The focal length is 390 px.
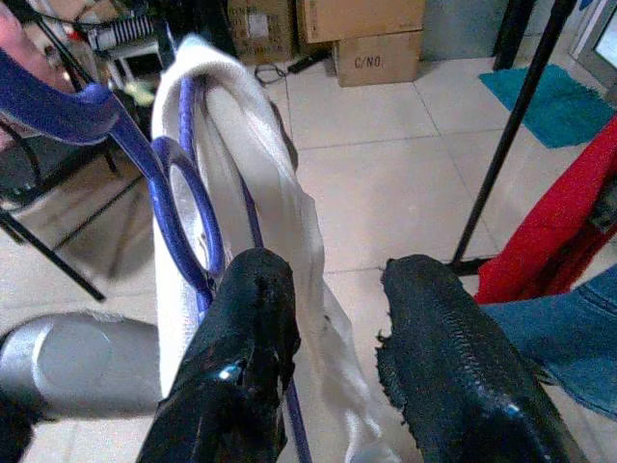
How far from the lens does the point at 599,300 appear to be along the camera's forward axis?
1.039ft

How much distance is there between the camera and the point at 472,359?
61 mm

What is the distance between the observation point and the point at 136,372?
1.084ft

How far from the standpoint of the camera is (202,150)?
0.521ft

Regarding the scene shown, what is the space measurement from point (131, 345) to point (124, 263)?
0.89m

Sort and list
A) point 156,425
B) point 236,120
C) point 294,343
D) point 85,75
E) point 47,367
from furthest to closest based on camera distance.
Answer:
point 85,75 → point 47,367 → point 236,120 → point 294,343 → point 156,425

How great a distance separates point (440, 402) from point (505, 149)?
29.77 inches

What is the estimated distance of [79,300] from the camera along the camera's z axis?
1.07m

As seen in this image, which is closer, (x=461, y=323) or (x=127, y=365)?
(x=461, y=323)

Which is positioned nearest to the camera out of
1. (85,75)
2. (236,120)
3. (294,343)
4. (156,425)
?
(156,425)

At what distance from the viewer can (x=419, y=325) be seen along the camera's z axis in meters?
0.07

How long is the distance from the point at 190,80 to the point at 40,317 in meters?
0.28

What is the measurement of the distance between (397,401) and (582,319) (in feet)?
1.09

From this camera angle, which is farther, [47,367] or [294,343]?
[47,367]

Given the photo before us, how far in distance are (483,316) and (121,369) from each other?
0.33 metres

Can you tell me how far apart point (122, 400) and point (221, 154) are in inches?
10.42

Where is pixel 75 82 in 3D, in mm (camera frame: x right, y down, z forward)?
(-647, -410, 1080)

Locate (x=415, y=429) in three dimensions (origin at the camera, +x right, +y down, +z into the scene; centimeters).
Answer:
(2.0, 3.7, 7.1)

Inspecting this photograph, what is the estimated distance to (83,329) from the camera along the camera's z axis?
316 millimetres

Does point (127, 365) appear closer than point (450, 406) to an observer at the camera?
No

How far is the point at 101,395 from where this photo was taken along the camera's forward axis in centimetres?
31.3

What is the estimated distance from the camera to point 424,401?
0.07m

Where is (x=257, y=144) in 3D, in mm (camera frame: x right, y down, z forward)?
(-21, -37, 167)
